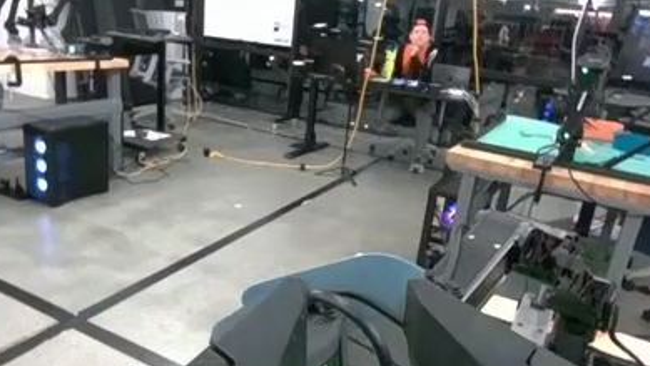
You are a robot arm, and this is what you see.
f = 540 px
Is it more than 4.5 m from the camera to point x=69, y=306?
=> no
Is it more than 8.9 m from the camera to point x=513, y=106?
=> no
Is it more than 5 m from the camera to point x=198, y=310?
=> no
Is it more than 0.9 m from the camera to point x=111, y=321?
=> yes
